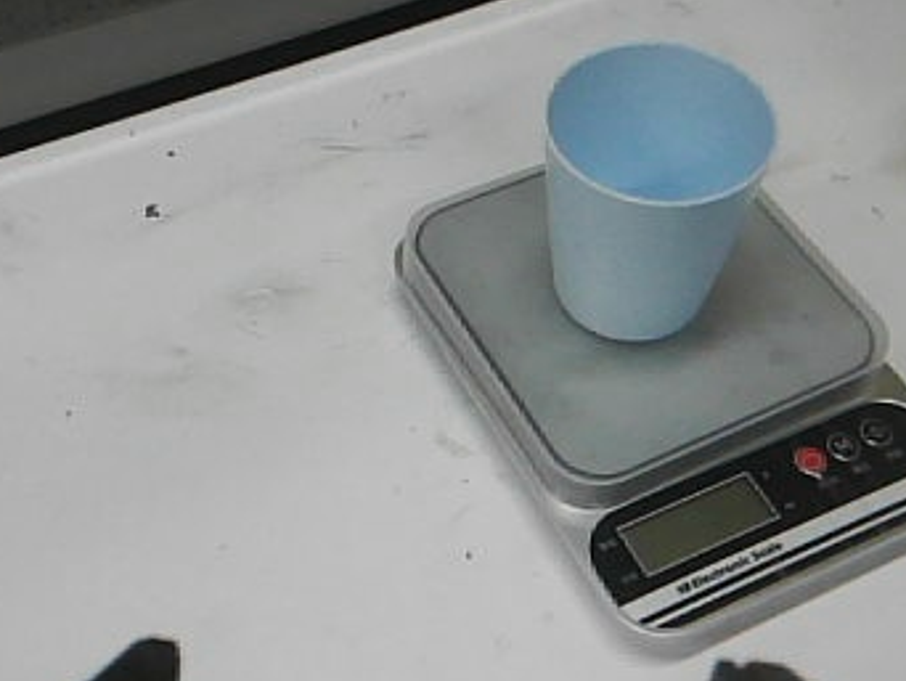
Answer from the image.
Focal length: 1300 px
Width across the cup, please. Round it.
~0.07 m
What size is the cup along its longest edge? Round it.
~0.10 m
Guess how far the scale is from the lens. Round it.
~0.46 m
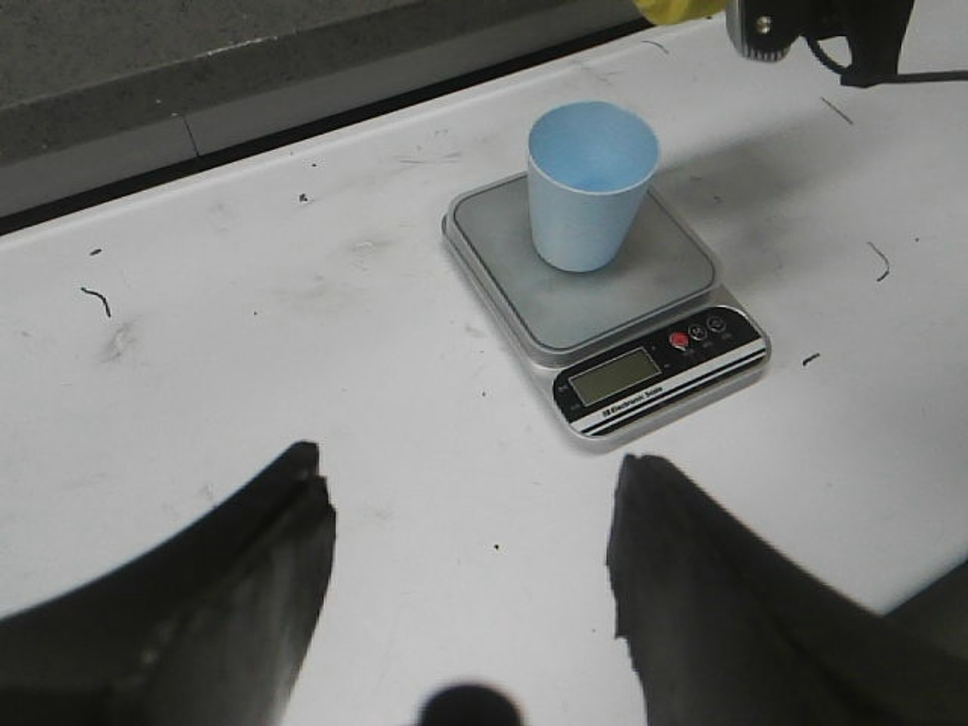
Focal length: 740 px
Guess how far the cup is from the lens. Round it.
~0.46 m
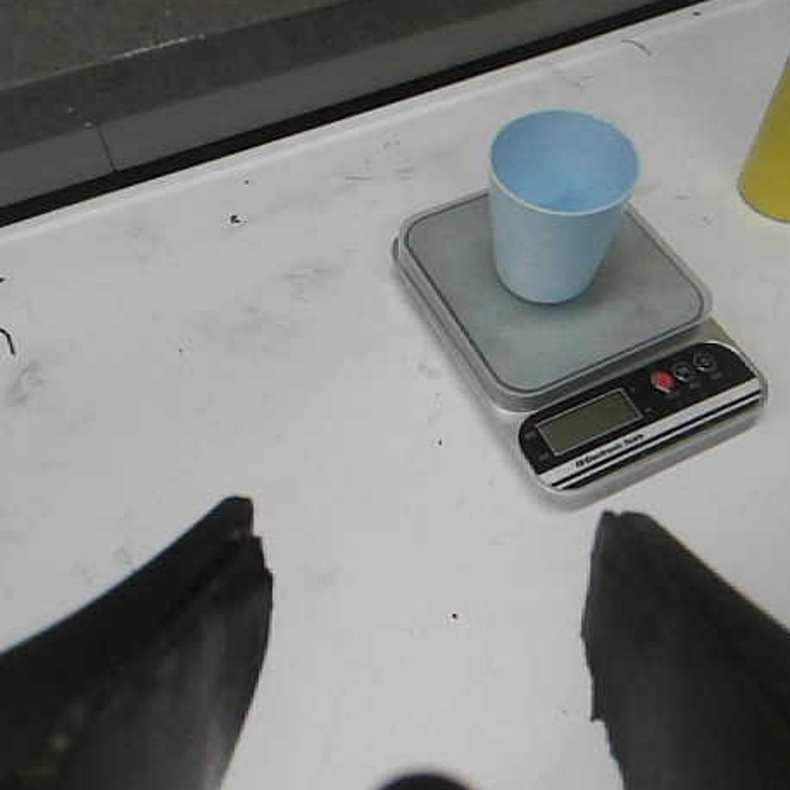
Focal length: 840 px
Guess how far the cup is from the lens. Round it.
~0.46 m
